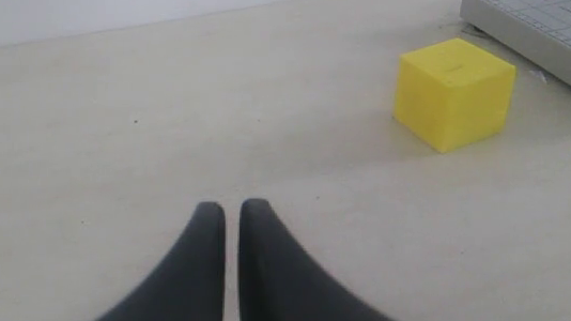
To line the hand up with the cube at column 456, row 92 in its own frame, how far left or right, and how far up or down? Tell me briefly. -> It's 0.158 m to the right and 0.042 m down.
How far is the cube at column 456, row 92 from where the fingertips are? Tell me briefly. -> About 0.306 m straight-line.
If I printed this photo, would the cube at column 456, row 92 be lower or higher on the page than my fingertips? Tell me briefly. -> The cube at column 456, row 92 is higher in the photo.
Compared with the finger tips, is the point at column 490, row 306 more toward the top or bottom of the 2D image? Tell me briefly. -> The point at column 490, row 306 is closer to the bottom edge than the finger tips.
